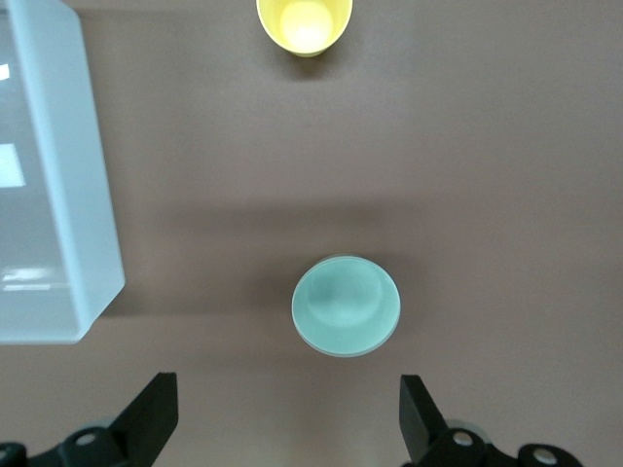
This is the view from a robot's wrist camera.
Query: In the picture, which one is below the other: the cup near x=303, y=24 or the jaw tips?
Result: The jaw tips.
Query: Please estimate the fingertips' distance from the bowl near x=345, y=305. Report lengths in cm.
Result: 31.1 centimeters.
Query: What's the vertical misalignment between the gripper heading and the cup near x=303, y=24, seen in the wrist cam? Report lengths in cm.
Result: Up: 25.6 centimeters.
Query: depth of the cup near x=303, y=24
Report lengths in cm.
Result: 37.5 centimeters.
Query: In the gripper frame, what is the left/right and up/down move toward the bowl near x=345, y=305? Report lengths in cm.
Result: Right: 4.8 centimeters / down: 4.9 centimeters.
